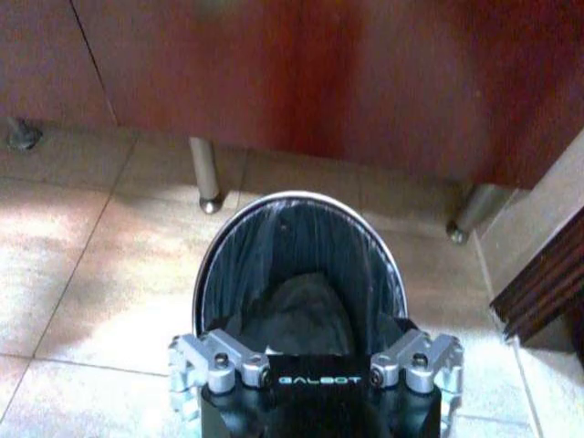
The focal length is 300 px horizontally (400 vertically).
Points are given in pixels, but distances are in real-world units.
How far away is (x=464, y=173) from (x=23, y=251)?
851 mm

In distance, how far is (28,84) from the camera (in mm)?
461

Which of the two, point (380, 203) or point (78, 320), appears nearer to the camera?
point (78, 320)

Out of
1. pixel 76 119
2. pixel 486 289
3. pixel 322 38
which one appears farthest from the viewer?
pixel 486 289

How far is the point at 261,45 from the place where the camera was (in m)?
0.41

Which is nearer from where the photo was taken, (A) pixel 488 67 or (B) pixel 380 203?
(A) pixel 488 67

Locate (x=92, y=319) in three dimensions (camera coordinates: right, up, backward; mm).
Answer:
(-372, -129, -542)

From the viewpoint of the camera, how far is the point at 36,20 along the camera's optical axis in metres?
0.40

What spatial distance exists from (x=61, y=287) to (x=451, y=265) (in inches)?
31.44

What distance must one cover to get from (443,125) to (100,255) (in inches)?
26.11

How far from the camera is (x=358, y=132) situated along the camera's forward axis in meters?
0.48

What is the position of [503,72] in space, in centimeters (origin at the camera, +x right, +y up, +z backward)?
(28.6, 15.8, -40.7)

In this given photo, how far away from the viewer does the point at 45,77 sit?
452 mm

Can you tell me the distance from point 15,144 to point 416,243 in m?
0.96

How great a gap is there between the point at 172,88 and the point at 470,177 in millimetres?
512

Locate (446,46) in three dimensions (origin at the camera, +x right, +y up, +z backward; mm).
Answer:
(200, 178, -391)

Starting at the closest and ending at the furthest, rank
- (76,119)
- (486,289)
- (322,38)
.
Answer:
(322,38) → (76,119) → (486,289)

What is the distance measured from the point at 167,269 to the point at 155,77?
285 mm

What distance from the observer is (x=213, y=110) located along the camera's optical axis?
0.47 metres

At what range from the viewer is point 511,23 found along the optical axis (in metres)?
0.37

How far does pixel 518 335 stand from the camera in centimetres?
56.3

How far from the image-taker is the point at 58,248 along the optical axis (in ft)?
1.97

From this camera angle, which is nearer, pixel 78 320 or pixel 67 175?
pixel 78 320
